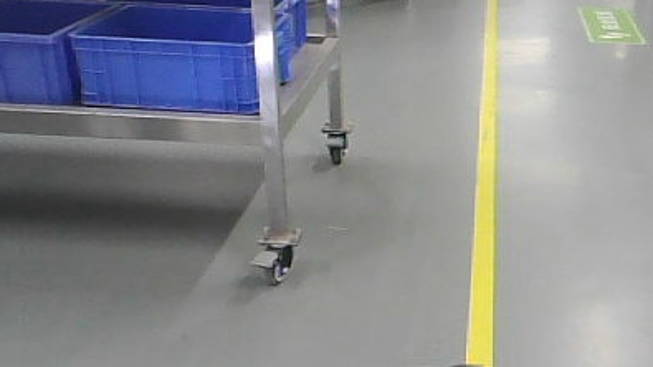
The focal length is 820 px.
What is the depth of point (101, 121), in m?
1.835
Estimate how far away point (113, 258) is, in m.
2.051
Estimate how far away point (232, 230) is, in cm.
220.4
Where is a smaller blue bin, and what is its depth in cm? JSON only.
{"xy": [147, 55], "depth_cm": 182.6}
